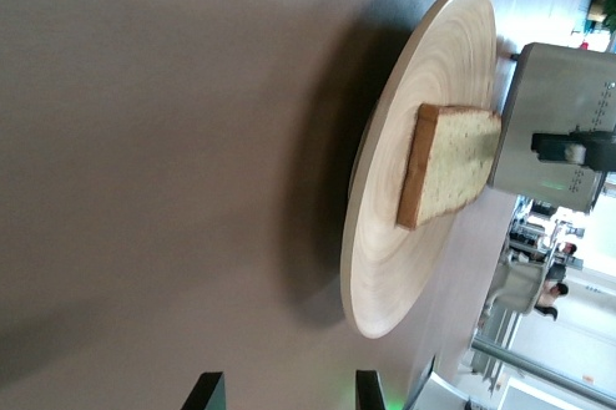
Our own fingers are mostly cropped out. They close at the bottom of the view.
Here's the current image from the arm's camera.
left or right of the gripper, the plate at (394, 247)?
Right

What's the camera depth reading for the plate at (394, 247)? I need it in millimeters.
About 474 millimeters

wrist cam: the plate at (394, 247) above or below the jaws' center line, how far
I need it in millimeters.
3 millimeters up

